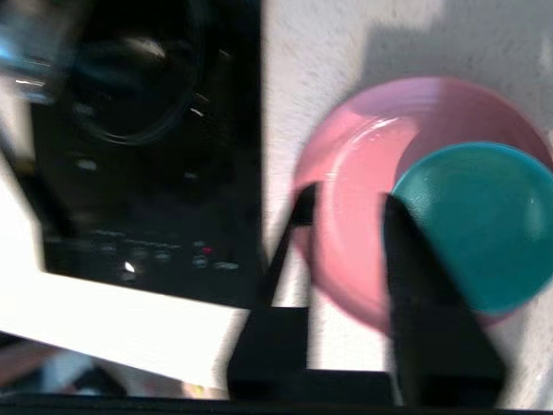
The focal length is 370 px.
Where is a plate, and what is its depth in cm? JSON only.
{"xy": [357, 150], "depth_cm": 29.8}
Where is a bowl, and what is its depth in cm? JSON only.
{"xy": [484, 224], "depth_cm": 26.0}
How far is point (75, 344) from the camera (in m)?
0.46
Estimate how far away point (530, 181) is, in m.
0.23
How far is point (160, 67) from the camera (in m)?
0.34
